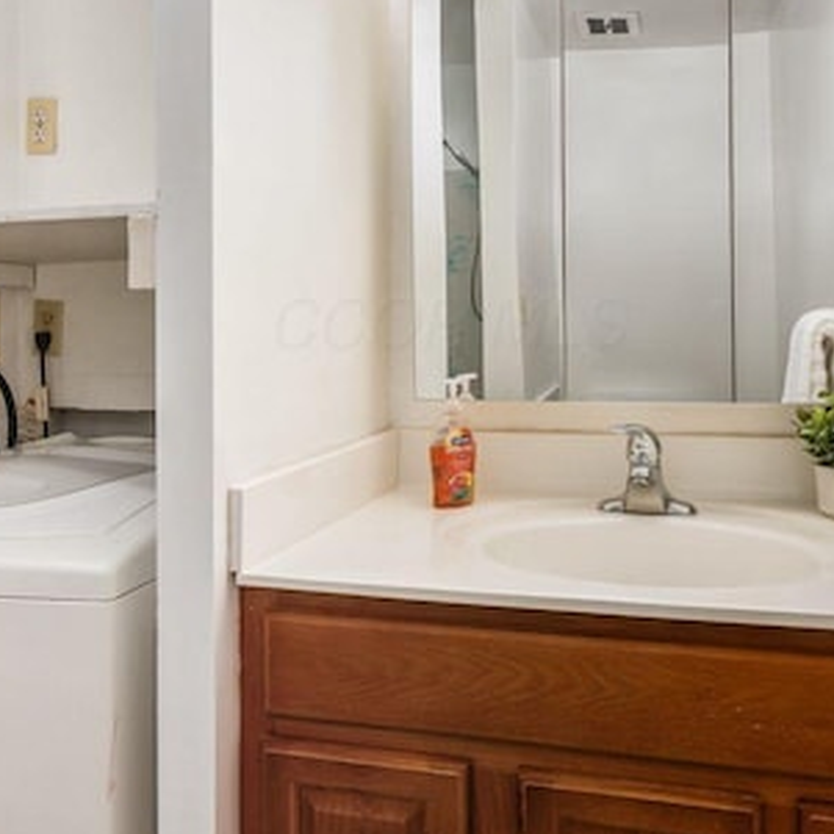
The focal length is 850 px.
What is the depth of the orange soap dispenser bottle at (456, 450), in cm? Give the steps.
Opposite edges: (453, 376), (453, 508)
True span ~ 21.9 cm
Span in pixels = 508 - 376 = 132 px
Distance = focal length * true span / span in pixels = 850 * 21.9 / 132 = 141.0 cm
